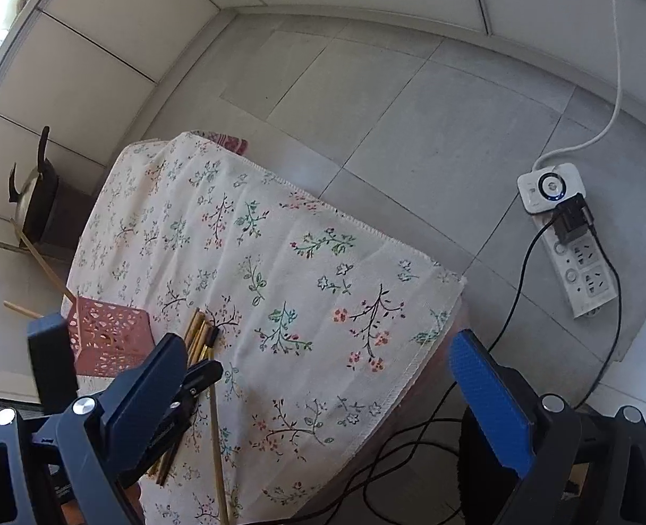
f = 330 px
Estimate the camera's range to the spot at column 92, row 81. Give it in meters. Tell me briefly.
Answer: Maybe 0.853m.
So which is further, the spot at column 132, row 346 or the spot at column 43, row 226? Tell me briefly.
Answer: The spot at column 43, row 226 lies farther out.
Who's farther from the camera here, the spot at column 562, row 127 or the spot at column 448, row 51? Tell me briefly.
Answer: The more distant is the spot at column 448, row 51.
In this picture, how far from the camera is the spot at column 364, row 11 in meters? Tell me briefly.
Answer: 0.591m or so.
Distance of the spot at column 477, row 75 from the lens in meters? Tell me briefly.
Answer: 0.489m or so.
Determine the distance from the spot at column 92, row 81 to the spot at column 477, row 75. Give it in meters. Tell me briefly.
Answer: I'd say 1.252m.
